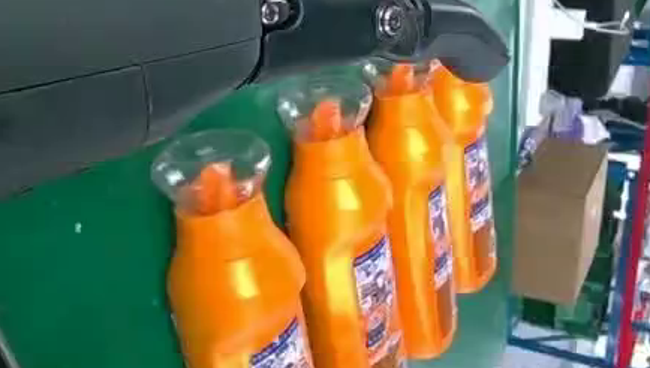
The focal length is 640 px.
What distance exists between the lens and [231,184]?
1.095ft

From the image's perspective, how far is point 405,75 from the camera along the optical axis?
48.3cm

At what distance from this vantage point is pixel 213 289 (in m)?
0.337

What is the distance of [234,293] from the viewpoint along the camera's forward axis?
1.110ft

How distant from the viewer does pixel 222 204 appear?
13.17 inches
